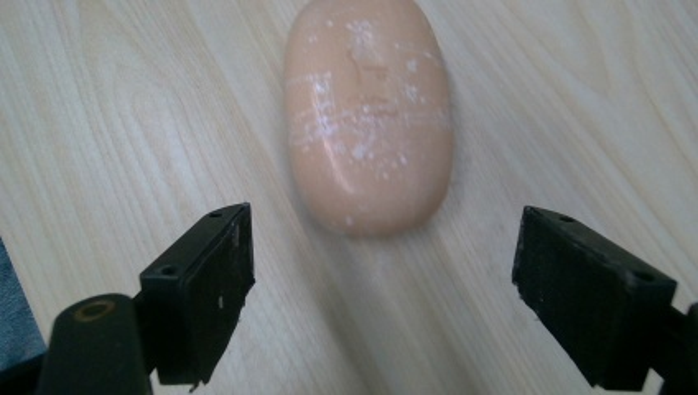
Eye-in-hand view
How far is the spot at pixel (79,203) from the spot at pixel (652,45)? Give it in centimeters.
My estimate is 23.9 cm.
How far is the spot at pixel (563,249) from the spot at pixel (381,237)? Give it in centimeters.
My estimate is 7.1 cm.
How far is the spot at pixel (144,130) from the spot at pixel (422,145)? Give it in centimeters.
My estimate is 11.1 cm.
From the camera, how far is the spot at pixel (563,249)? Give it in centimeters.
Depth: 7.5 cm.
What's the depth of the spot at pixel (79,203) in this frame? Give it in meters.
Around 0.141 m.
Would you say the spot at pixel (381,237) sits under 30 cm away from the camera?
yes
